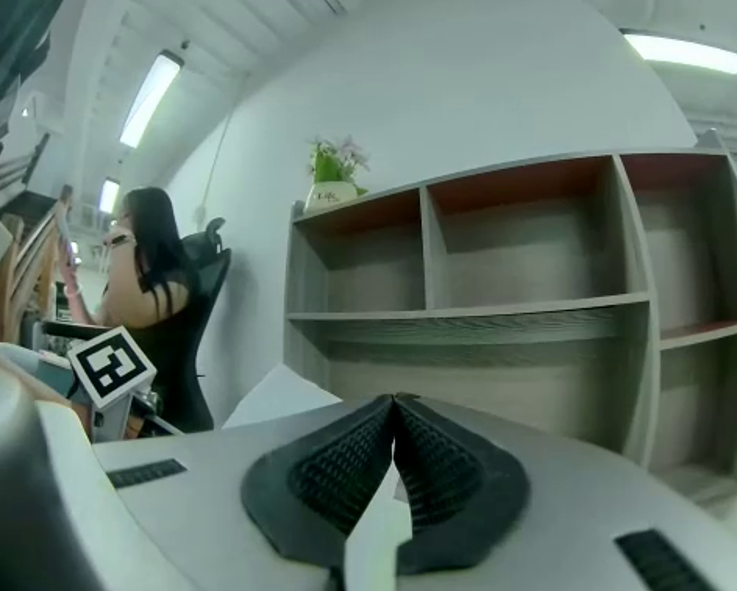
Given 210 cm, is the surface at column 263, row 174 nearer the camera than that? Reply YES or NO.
YES
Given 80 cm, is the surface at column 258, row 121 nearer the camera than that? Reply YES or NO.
NO
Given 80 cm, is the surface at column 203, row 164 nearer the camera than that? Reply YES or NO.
NO
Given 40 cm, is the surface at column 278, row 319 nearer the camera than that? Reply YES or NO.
NO
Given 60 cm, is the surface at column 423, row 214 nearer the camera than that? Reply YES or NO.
YES
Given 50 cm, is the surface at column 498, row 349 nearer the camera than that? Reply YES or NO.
YES
